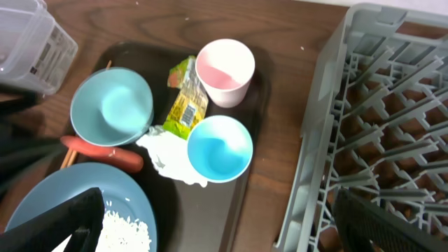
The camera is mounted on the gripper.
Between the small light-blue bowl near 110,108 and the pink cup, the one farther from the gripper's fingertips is the small light-blue bowl.
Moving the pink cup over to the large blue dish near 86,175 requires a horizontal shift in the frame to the left.
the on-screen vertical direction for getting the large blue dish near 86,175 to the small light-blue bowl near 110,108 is up
